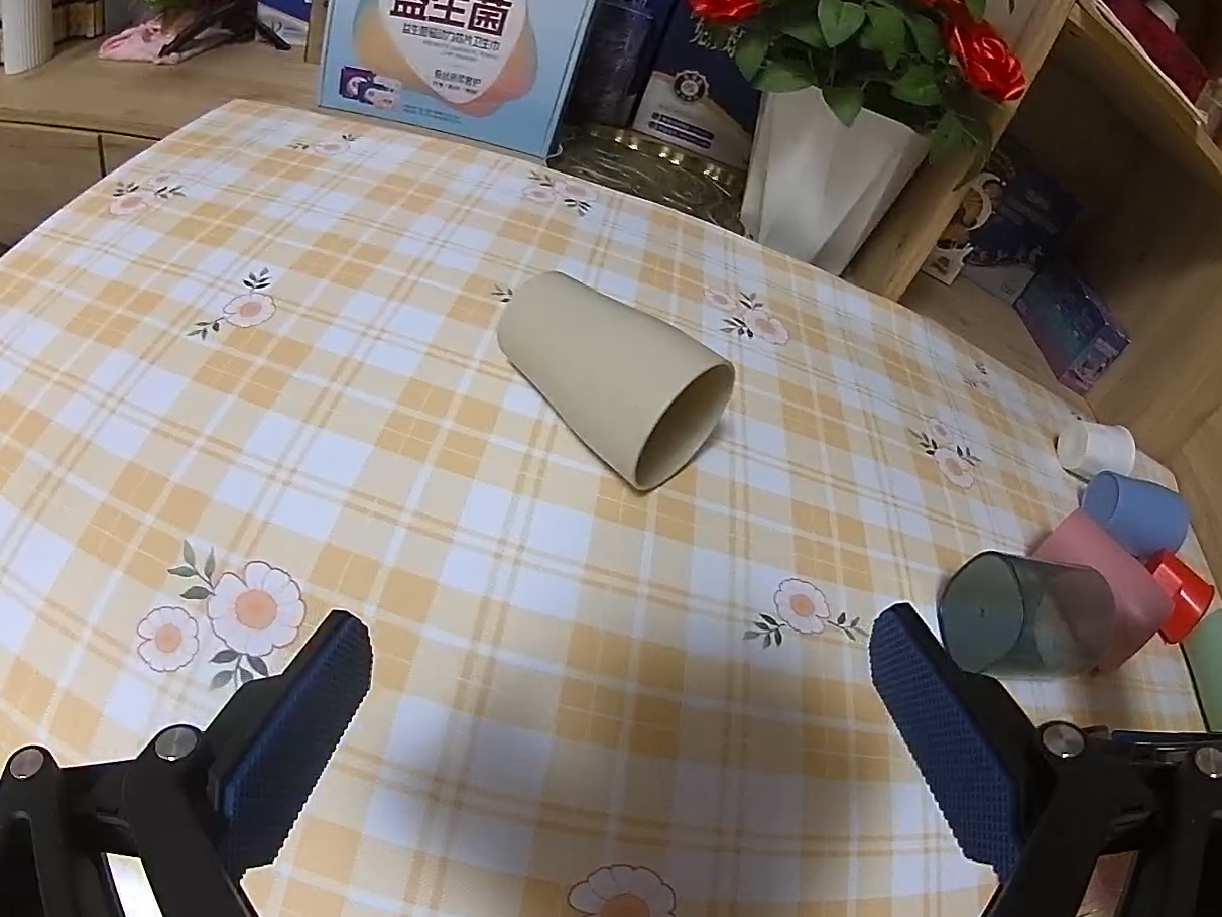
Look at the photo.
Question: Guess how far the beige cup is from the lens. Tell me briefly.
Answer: Roughly 0.26 m from the viewpoint.

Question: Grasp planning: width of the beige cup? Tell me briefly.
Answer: I'd estimate 0.06 m.

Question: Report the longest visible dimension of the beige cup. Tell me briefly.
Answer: My estimate is 0.12 m.

